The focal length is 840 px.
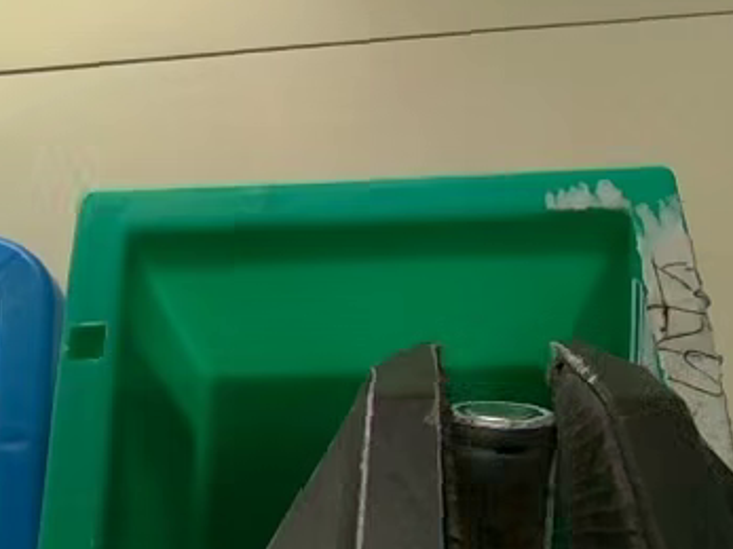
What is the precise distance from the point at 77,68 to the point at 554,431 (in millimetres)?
236

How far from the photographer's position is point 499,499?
3.61 inches

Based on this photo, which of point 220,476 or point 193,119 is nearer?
point 220,476

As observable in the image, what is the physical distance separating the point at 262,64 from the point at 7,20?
0.091 metres

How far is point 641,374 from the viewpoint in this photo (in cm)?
8.2

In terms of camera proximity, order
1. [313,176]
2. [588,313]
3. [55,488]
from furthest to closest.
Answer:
[313,176], [588,313], [55,488]

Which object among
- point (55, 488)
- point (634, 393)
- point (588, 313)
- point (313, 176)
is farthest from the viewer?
point (313, 176)

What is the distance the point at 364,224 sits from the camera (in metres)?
0.161

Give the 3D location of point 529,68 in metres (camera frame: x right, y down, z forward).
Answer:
(0.054, -0.068, 0.281)

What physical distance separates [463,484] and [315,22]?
0.751ft

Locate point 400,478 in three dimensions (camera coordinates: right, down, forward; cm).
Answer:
(0.3, 1.7, 6.8)

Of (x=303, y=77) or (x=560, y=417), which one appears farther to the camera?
(x=303, y=77)

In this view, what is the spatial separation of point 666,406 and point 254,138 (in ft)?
0.685

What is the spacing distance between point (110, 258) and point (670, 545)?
122 mm

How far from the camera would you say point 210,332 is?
18.6 centimetres

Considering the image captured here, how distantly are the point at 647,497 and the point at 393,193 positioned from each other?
0.339 ft

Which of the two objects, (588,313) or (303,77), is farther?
(303,77)

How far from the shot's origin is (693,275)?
0.150m

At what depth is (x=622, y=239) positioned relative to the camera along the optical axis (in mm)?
160

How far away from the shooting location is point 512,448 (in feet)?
0.300

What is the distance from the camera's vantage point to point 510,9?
11.56 inches

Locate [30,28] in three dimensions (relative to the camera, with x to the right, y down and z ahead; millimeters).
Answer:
(-115, -84, 286)

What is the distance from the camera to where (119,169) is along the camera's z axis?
0.260 meters
